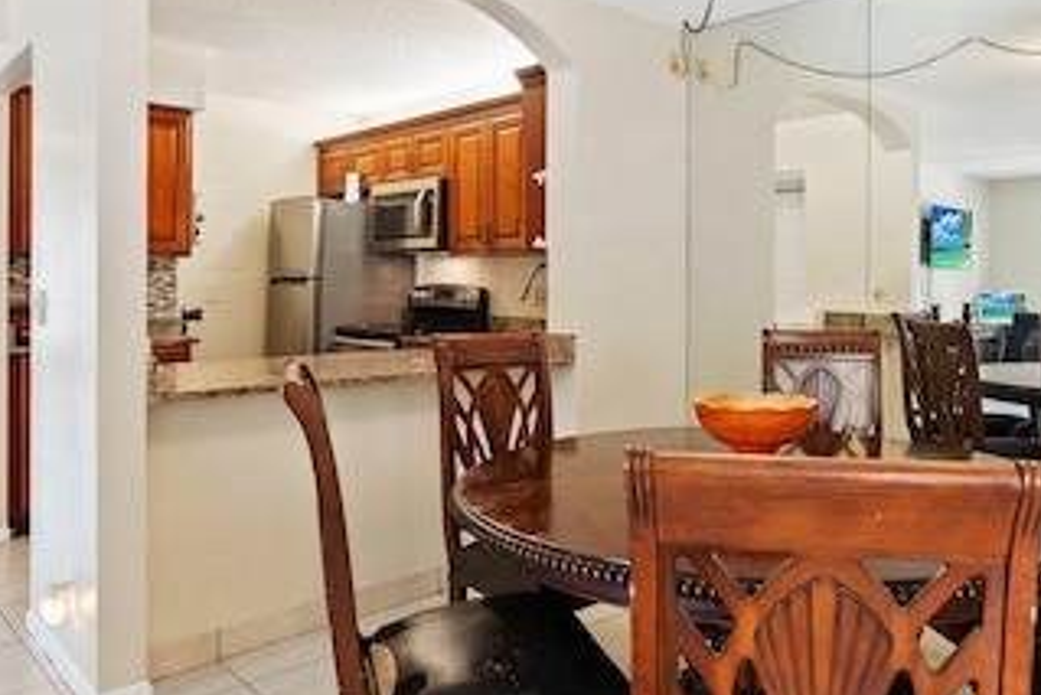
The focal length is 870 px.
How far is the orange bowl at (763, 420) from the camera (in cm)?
187.1
